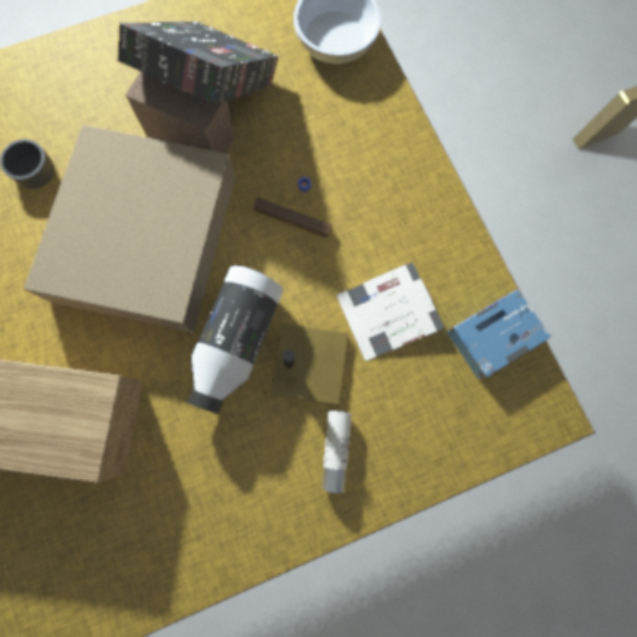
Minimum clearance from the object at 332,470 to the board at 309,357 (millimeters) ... 7 mm
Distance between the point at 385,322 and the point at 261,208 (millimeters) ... 172 mm
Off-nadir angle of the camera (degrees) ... 13 deg
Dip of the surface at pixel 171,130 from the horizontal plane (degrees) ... 90 deg
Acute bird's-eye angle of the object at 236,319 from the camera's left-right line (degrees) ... 70 deg
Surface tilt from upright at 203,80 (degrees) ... 41 deg
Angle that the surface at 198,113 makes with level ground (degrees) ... 0 deg
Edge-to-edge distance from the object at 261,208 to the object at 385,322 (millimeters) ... 60 mm
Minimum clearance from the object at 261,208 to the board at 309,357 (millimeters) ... 98 mm
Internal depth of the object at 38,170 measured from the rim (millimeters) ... 21 mm
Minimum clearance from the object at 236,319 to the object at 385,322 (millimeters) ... 58 mm
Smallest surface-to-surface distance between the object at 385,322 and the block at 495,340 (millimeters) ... 7 mm
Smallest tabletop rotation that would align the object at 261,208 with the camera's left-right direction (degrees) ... 21 deg
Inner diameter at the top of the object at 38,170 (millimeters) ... 40 mm
